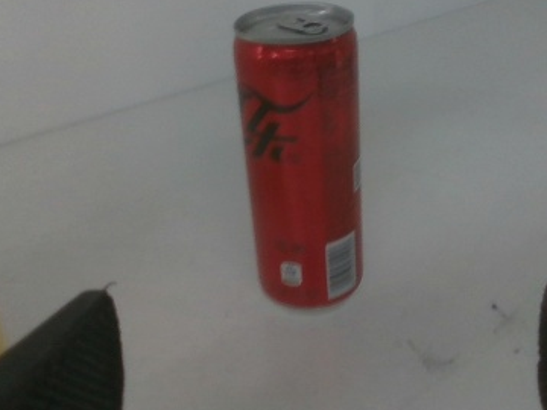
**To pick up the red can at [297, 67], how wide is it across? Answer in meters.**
0.053 m

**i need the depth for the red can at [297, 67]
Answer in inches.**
11.4 in

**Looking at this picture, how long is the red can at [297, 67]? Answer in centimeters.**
15.4 cm

